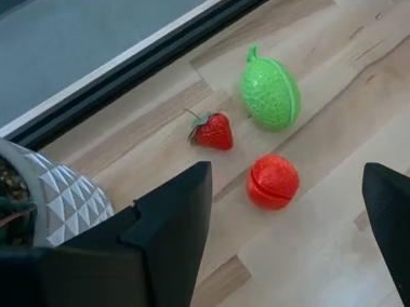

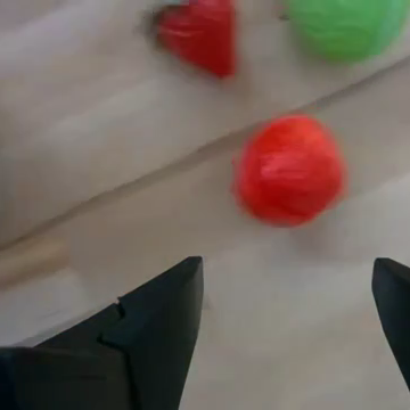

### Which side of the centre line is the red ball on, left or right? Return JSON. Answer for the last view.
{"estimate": "right"}

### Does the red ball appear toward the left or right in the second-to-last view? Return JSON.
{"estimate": "right"}

